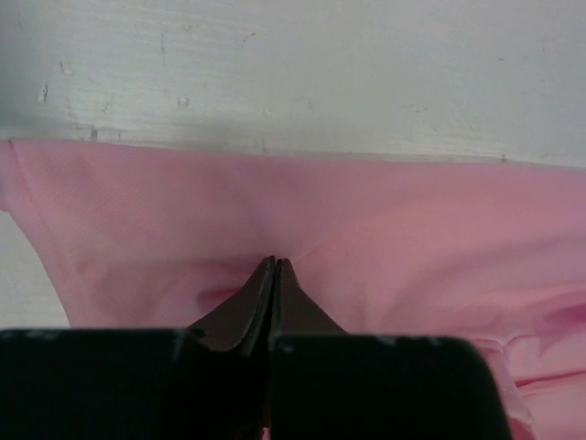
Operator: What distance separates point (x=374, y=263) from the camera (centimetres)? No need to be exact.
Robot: It's roughly 18 cm from the lens.
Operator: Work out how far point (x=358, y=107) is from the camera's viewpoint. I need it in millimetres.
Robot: Point (x=358, y=107) sits about 166 mm away.
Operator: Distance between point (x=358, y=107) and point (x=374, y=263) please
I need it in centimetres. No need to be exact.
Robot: I'd say 7 cm.
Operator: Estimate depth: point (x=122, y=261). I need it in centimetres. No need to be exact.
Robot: About 15 cm from the camera.
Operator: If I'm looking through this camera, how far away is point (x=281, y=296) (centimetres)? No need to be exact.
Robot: It's 10 cm away.
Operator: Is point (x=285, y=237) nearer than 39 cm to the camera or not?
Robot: yes
